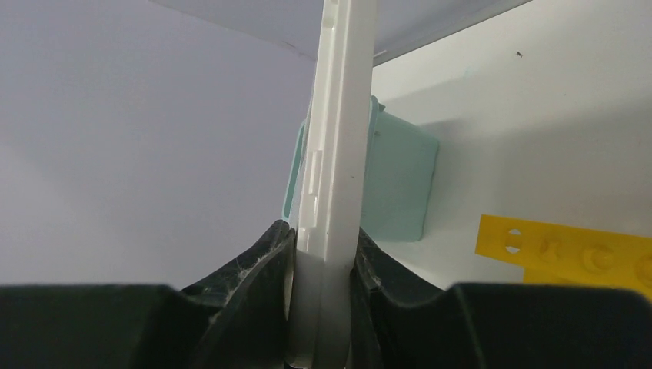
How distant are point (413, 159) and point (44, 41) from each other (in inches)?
30.71

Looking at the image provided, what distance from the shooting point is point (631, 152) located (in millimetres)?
292

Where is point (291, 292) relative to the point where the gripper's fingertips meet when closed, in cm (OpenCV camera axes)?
(-0.7, 1.6, -4.5)

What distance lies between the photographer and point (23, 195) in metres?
0.680

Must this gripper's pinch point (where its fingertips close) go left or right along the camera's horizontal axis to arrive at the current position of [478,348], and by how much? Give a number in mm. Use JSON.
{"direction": "right", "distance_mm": 16}

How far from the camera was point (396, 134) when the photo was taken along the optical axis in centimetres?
46.6

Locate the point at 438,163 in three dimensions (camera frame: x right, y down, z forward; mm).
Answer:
(177, -30, 509)

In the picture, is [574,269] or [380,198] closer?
[574,269]

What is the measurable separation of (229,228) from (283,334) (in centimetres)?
78.4

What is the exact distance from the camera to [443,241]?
1.536 feet

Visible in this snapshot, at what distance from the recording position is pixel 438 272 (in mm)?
464

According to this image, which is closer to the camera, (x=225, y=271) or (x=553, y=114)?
(x=225, y=271)

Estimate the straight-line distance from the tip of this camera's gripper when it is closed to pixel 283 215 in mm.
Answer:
652

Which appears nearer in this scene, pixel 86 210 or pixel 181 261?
pixel 86 210

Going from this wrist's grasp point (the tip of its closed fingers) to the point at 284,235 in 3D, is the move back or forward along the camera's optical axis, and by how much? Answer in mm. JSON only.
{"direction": "back", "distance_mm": 33}

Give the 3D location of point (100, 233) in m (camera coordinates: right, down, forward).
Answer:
(-0.500, 0.113, 0.737)

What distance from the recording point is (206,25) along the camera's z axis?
80.4 cm

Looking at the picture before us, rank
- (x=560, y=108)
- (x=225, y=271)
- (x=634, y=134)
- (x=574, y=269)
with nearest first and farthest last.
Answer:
(x=225, y=271), (x=574, y=269), (x=634, y=134), (x=560, y=108)

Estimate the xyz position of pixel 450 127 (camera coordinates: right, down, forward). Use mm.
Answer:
(193, -85, 503)

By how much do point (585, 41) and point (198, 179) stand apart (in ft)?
2.495

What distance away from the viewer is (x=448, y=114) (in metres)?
0.512

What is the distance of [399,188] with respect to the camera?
0.466 meters

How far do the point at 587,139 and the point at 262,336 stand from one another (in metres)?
0.384

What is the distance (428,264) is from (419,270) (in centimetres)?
2.2

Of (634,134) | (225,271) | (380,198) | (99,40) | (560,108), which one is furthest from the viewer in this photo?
(99,40)

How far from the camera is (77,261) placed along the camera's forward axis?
2.370ft
